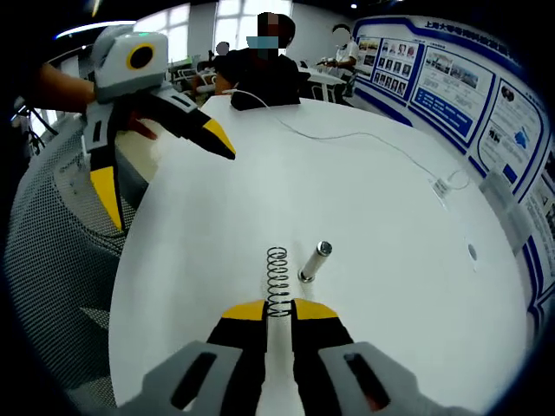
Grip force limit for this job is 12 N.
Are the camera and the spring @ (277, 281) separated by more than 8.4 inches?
no

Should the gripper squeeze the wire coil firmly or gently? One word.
Gently

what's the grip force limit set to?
12 N

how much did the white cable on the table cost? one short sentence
I can't tell its price from the photo.

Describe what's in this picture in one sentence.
Yellow-tipped gripper fingers are at a coil spring next to a shiny metal cylinder on a white table, with another gripper at left and people and wall posters in the background.

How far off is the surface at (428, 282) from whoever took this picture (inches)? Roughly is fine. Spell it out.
seven inches

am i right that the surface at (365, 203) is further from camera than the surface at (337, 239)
yes

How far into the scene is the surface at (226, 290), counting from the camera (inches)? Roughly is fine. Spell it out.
six inches

